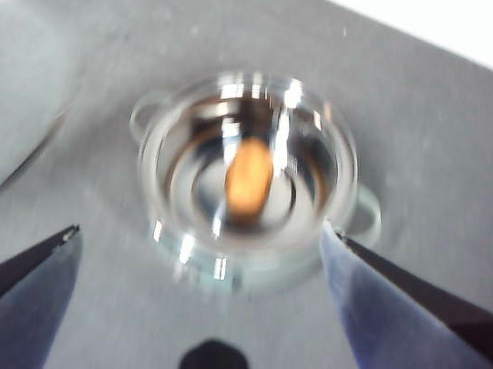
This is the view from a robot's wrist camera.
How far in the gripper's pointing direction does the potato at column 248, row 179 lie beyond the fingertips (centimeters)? around 32.3 cm
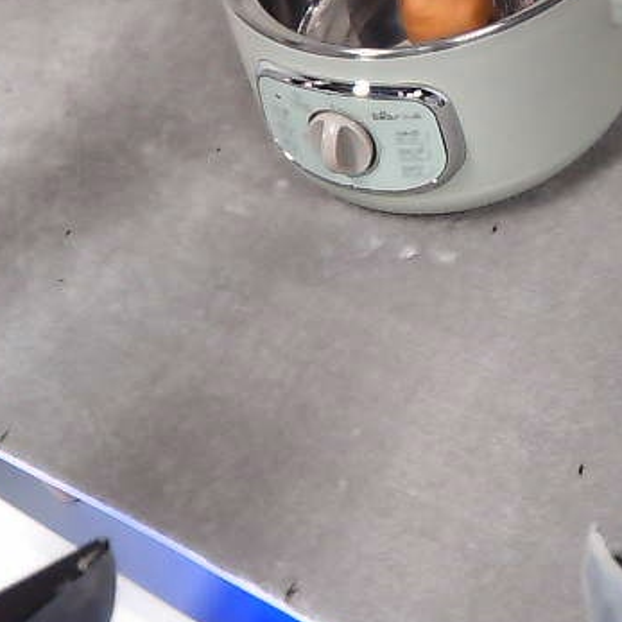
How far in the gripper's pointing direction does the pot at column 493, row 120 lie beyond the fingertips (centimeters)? around 32.9 cm
